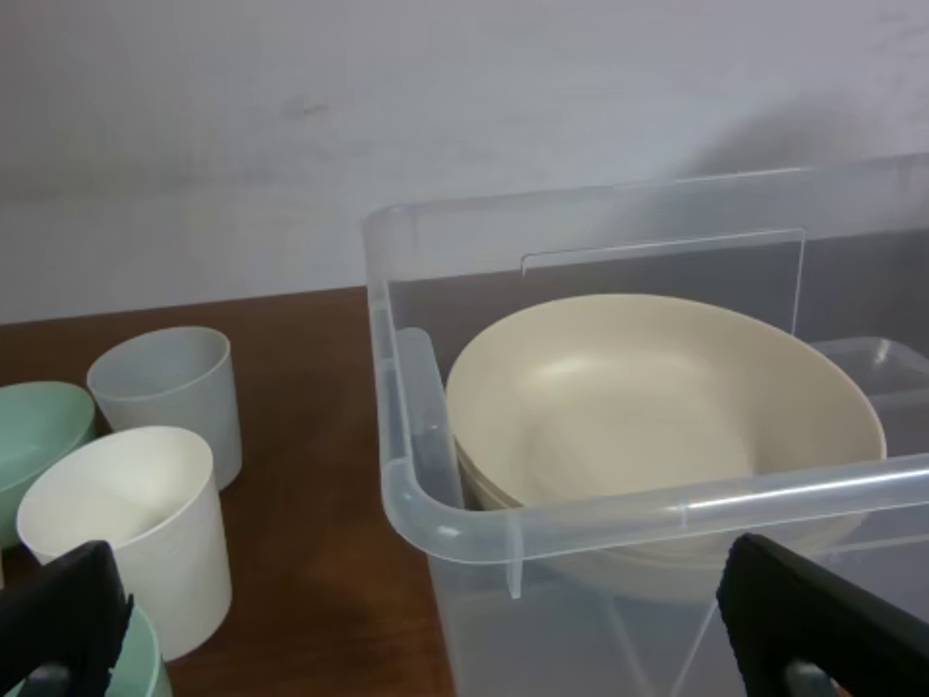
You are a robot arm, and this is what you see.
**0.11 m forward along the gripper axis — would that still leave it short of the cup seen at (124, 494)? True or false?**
true

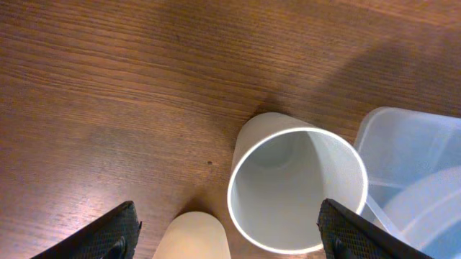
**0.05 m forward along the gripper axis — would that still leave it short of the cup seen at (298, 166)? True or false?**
true

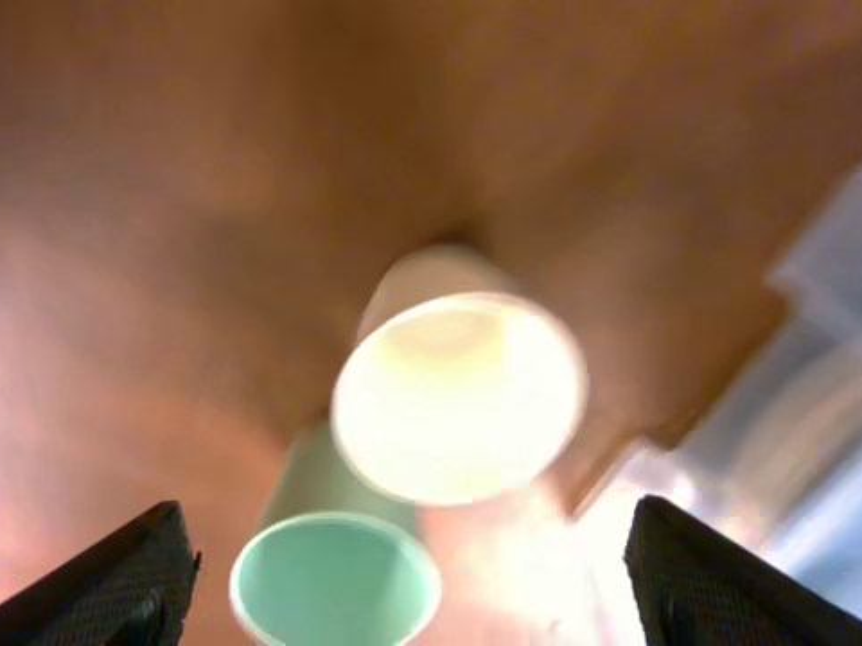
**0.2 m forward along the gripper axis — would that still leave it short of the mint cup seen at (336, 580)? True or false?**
false

